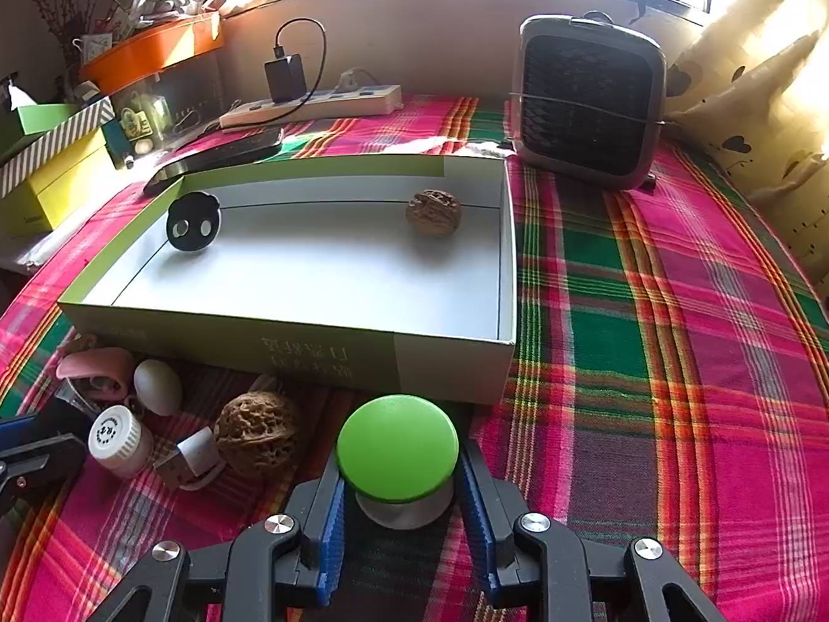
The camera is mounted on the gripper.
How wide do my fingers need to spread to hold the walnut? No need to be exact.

3 cm.

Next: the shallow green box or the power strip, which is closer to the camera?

The shallow green box.

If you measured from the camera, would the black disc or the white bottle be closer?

The white bottle.

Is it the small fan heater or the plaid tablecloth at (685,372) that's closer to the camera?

The plaid tablecloth.

